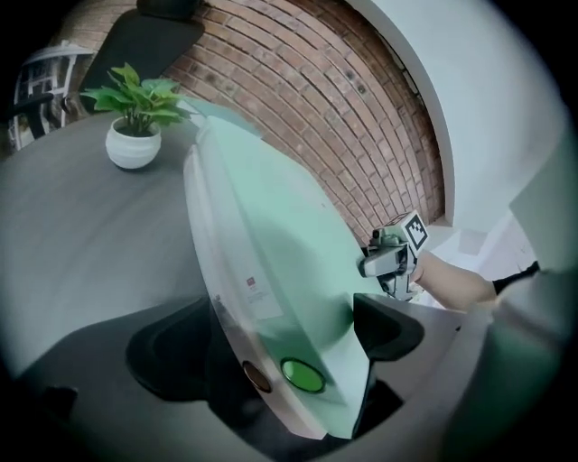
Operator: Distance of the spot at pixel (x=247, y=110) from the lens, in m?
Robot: 0.414 meters
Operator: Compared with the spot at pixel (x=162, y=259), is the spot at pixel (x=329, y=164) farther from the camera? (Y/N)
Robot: Y
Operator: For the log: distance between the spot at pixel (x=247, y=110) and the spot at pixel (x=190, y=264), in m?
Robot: 0.589 meters
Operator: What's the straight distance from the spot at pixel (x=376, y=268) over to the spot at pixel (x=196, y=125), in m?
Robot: 0.440 meters
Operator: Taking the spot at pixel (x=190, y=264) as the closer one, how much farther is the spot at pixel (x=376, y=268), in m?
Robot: 0.060 meters
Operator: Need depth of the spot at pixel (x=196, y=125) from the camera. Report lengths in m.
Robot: 0.227 meters
